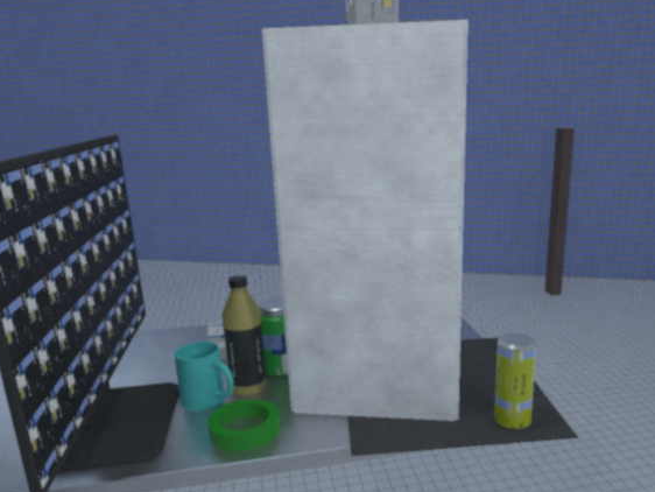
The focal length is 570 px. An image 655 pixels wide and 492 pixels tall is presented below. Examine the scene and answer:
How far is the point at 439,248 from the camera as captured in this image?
0.77 meters

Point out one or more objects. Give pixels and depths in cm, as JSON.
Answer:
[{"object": "can", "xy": [514, 380], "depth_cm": 77.7}, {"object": "bottle", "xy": [244, 339], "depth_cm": 93.2}, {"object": "monitor", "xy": [63, 307], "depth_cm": 71.9}]

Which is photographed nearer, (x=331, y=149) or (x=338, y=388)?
(x=331, y=149)

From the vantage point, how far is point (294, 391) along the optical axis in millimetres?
877

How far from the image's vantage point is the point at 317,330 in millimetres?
843

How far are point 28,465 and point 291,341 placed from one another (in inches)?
14.62

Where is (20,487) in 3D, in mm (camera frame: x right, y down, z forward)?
(-395, 313, 756)

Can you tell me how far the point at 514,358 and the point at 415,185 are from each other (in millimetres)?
276

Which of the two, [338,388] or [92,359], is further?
[338,388]

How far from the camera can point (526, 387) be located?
0.78 m

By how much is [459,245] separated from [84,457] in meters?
0.59

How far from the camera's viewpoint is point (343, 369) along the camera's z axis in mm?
850

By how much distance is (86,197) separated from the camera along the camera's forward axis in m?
0.85

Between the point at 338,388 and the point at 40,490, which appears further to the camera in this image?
the point at 338,388

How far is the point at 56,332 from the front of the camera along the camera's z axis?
0.69 metres

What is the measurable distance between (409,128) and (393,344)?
307 mm

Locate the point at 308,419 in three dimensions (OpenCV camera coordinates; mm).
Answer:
(-28, 267, 870)

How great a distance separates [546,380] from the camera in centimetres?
264.7
